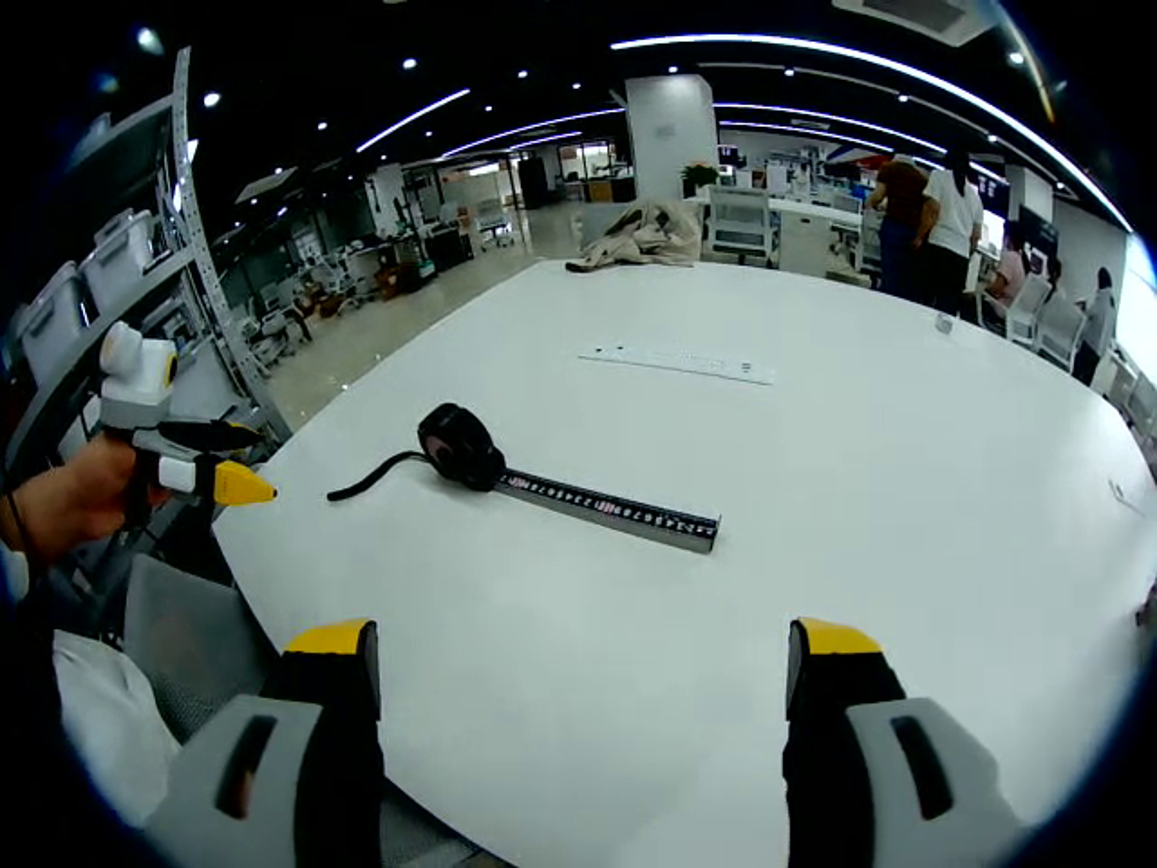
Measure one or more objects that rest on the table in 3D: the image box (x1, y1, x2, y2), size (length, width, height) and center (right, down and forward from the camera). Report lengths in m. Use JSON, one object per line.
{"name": "black tape measure", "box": [327, 403, 720, 553], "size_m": [0.416, 0.092, 0.082], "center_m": [-0.082, 0.040, 0.356]}

